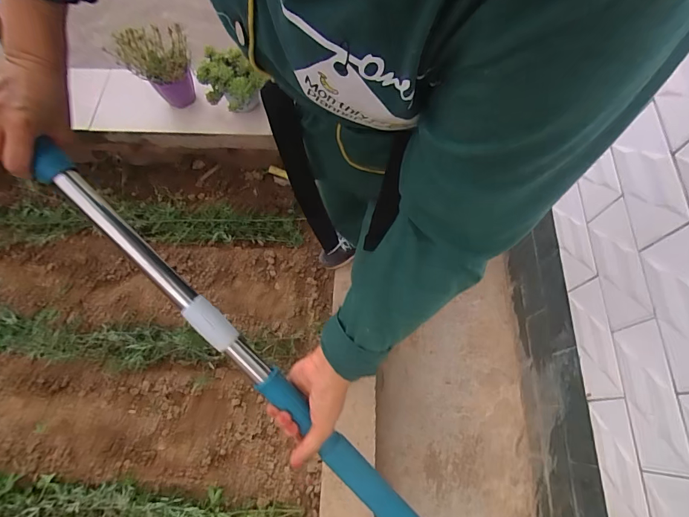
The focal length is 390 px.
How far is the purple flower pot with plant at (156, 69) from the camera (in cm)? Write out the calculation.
Opposite edges: (113, 33), (195, 100)
Physical span ≈ 32.9 cm
Apparent span = √((195 - 113)² + (100 - 33)²) = 106 px
Depth = focal length · physical span / apparent span = 390 · 32.9 / 106 = 121.0 cm
